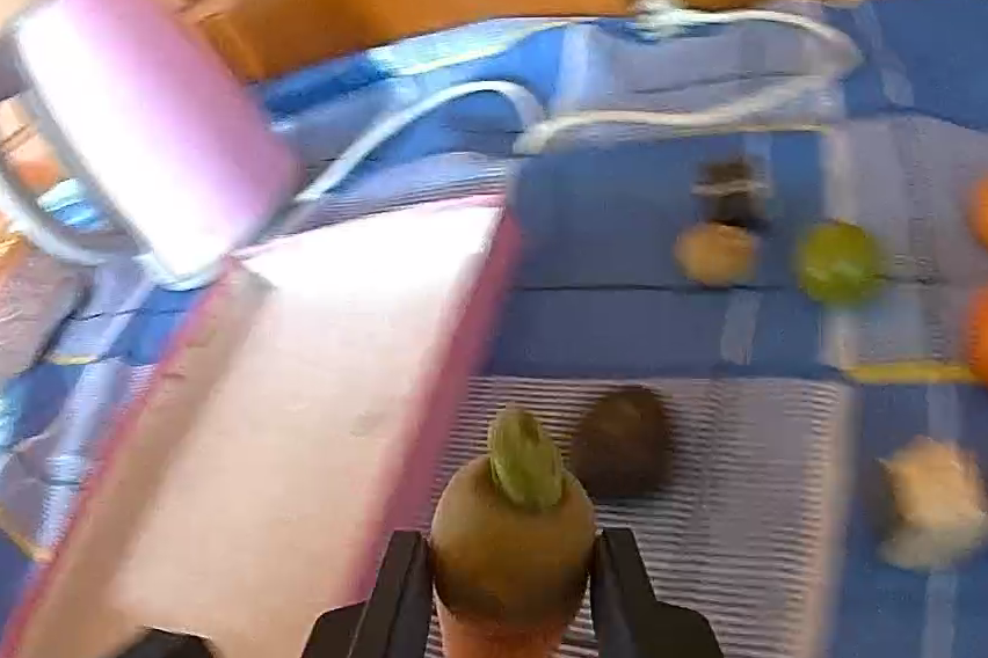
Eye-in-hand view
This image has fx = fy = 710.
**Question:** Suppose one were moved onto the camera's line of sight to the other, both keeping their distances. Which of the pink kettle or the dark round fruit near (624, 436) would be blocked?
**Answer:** The pink kettle.

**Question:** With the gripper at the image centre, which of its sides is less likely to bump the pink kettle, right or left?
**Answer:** Right.

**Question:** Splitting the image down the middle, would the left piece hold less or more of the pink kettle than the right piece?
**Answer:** More.

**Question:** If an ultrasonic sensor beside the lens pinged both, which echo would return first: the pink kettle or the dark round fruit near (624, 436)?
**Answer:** The dark round fruit.

